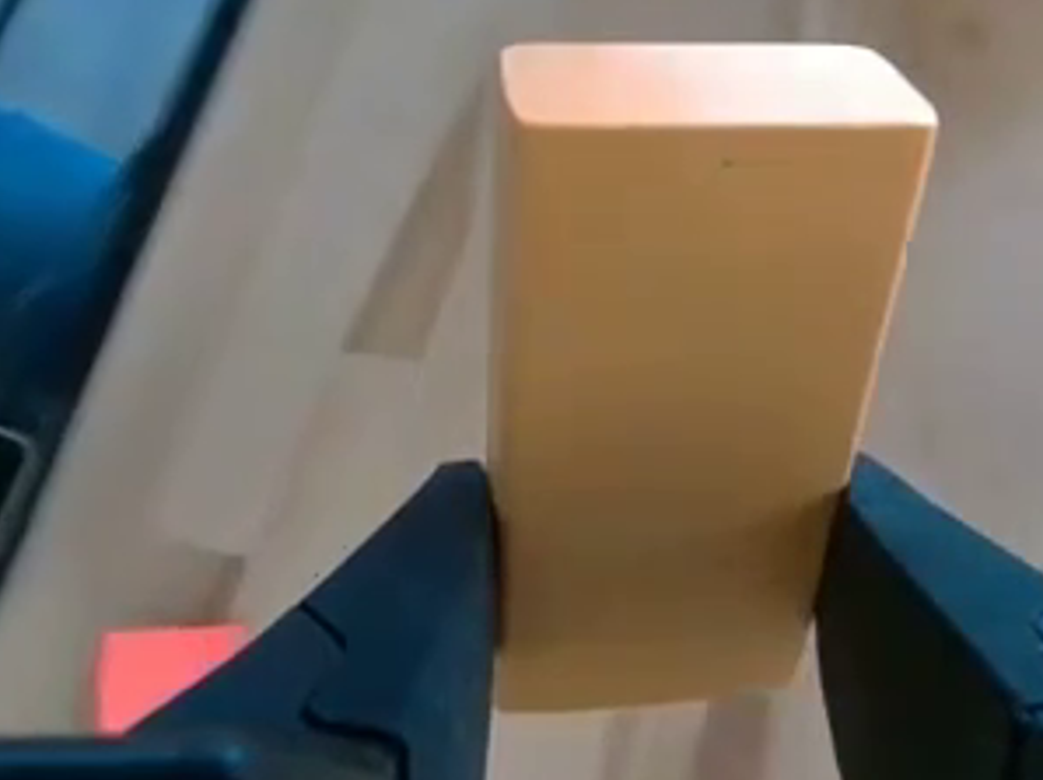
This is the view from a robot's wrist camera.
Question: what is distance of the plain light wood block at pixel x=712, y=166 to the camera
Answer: About 8.0 centimeters.

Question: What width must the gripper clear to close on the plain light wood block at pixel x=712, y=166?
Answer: About 3.0 centimeters.

